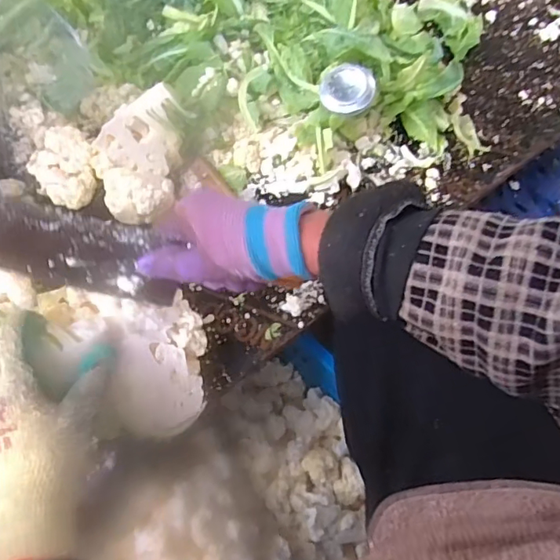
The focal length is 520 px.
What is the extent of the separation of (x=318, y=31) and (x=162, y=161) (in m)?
0.28

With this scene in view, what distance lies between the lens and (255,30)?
2.231ft

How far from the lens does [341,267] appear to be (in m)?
0.36

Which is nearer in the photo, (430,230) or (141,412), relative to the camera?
(430,230)

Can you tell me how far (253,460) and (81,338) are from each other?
0.28 metres

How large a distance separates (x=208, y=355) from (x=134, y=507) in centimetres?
19.8

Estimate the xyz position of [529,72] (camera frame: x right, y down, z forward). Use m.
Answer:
(0.362, -0.301, 0.762)

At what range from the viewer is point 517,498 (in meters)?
0.40

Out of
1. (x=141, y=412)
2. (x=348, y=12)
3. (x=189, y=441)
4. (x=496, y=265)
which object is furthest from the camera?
(x=348, y=12)

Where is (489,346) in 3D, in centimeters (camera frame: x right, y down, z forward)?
(13.1, 4.1, 32.8)

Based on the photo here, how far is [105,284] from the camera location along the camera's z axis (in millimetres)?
458

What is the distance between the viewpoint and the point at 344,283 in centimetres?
37.0

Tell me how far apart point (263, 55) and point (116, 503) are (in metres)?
0.58

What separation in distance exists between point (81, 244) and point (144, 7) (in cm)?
43.8

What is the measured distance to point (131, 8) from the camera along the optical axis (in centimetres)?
70.0

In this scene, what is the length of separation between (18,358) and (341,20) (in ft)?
1.94

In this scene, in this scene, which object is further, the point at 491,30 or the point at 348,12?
the point at 491,30

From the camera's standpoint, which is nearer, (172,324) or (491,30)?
(172,324)

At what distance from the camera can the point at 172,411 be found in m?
0.48

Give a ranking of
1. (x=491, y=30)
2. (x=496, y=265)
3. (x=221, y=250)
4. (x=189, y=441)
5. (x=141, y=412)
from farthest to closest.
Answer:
(x=491, y=30) > (x=189, y=441) > (x=141, y=412) > (x=221, y=250) > (x=496, y=265)

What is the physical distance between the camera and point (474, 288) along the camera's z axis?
0.32 meters

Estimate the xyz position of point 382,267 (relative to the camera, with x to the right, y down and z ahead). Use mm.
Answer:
(69, -9, 353)

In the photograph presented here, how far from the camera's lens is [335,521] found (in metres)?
0.62
